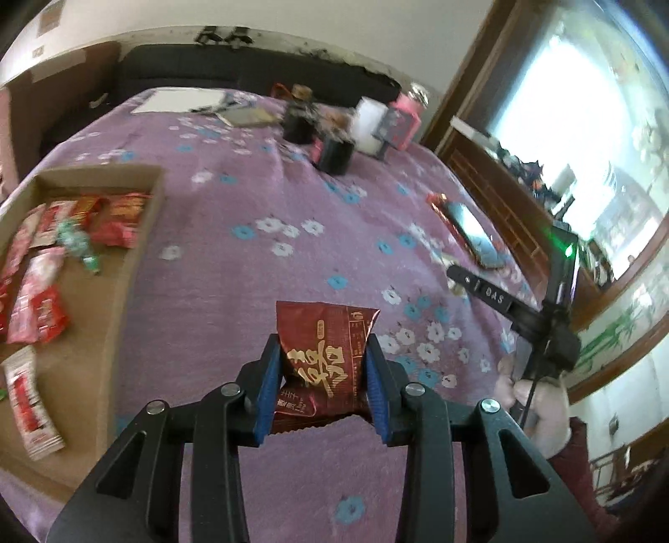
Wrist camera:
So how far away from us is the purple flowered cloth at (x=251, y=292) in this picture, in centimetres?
20.7 cm
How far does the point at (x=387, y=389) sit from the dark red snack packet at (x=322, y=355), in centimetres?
3.4 cm
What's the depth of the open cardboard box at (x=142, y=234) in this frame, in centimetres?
16.6 cm
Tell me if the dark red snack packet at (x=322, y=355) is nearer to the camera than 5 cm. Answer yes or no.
No
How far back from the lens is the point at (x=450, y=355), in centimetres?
23.2 cm
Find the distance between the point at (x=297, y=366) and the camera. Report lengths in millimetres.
102 mm
